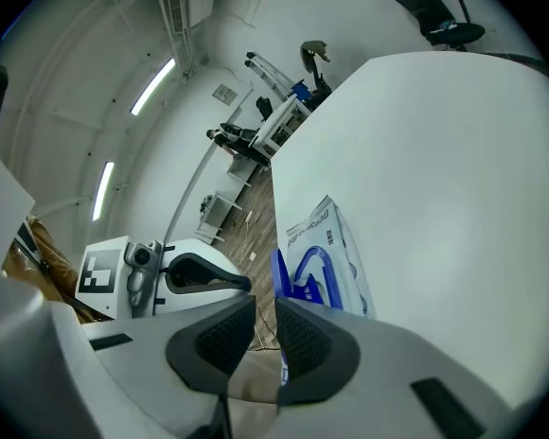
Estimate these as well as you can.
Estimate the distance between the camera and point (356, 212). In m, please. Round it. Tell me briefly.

Approximately 0.2 m.

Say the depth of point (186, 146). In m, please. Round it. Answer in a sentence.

I'd say 2.9 m.

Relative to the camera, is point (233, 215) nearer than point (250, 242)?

No.

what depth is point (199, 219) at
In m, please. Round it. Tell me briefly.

3.5 m or so.

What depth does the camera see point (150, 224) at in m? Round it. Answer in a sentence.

It's roughly 3.1 m from the lens.

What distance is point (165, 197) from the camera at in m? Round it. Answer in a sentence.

That's 3.0 m.

